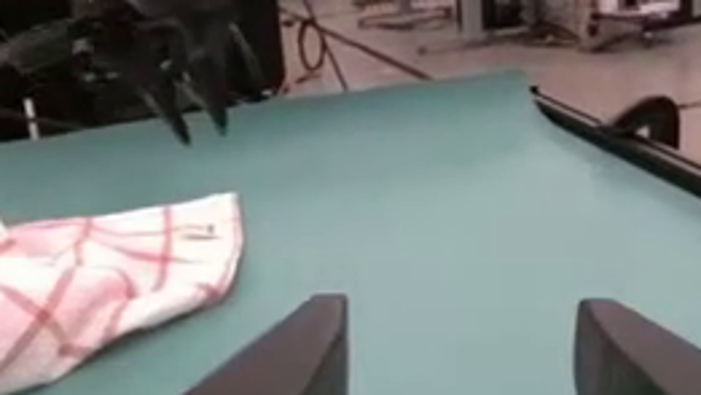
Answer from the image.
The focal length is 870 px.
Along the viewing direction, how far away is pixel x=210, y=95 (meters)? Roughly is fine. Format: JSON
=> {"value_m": 0.58}
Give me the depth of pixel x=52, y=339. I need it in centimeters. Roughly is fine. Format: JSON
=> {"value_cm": 43}
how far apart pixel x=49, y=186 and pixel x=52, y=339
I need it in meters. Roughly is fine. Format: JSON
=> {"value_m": 0.28}
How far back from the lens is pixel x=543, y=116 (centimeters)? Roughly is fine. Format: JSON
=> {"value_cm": 78}
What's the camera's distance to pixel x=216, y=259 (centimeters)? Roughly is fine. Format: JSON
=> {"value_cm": 51}
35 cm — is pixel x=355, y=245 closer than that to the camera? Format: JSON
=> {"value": false}
